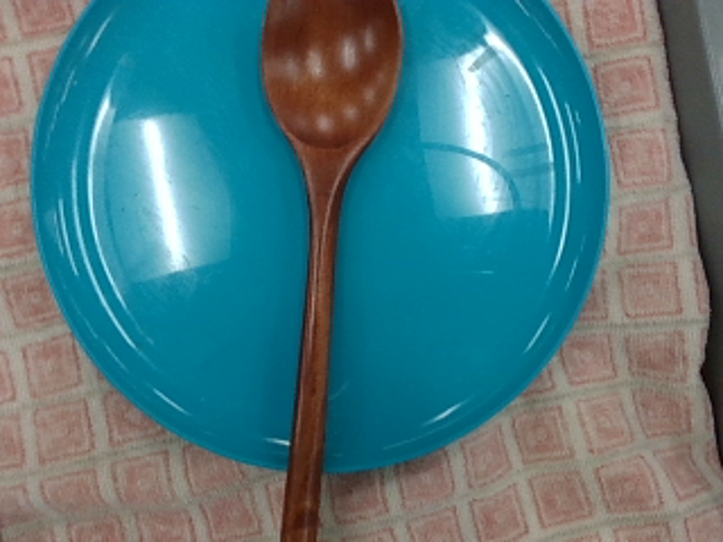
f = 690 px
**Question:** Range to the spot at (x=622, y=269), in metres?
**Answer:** about 0.227 m

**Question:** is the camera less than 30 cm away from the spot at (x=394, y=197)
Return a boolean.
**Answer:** true

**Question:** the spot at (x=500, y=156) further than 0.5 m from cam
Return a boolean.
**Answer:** false

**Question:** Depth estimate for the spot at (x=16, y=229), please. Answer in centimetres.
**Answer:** about 22.3 cm

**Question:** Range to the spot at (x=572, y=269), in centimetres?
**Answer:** about 21.8 cm

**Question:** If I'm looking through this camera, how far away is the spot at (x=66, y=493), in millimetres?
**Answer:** about 224 mm

